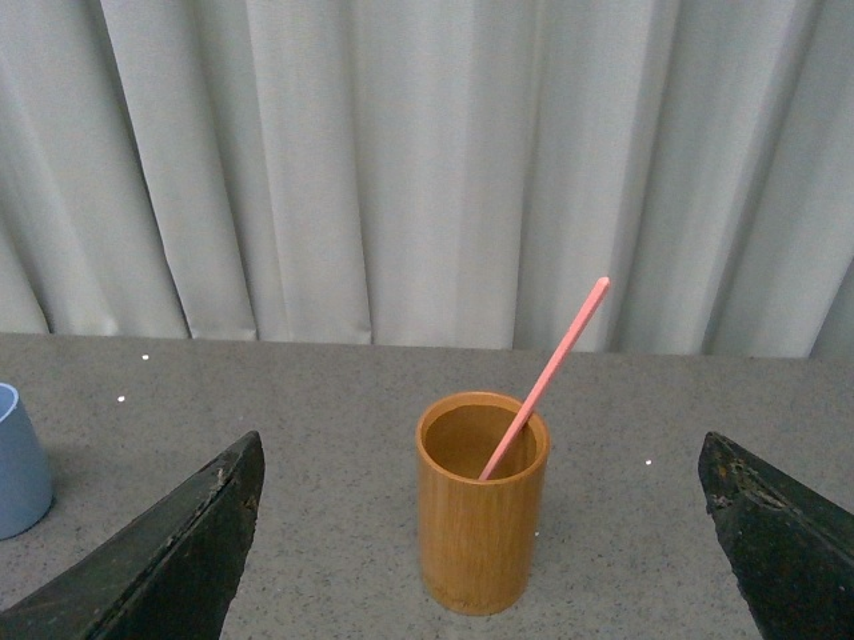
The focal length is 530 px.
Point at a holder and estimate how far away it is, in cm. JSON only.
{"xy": [481, 522], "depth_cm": 30.6}
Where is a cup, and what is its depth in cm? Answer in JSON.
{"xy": [22, 460], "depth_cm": 39.7}
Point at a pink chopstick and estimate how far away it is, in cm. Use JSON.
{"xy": [555, 367], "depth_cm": 32.3}
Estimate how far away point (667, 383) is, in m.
0.57
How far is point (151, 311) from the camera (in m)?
0.64
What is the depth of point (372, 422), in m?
0.52
